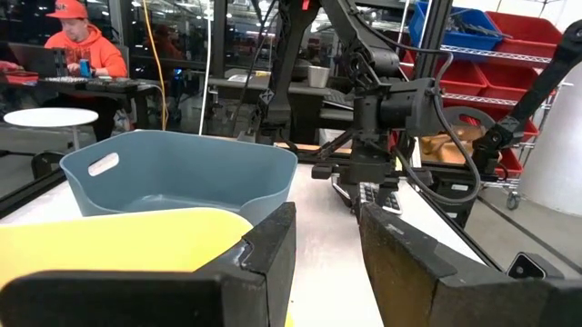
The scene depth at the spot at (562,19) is 2.5 metres.
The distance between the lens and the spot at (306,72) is 1.2 metres.
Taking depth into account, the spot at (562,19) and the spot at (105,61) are 3.8 metres apart.
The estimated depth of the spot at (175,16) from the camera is 3.3 metres.
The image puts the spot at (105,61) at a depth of 2.2 metres.
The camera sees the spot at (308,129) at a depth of 1.1 metres.
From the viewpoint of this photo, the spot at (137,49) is 3.1 metres away.
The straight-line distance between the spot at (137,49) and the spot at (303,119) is 2.8 metres.
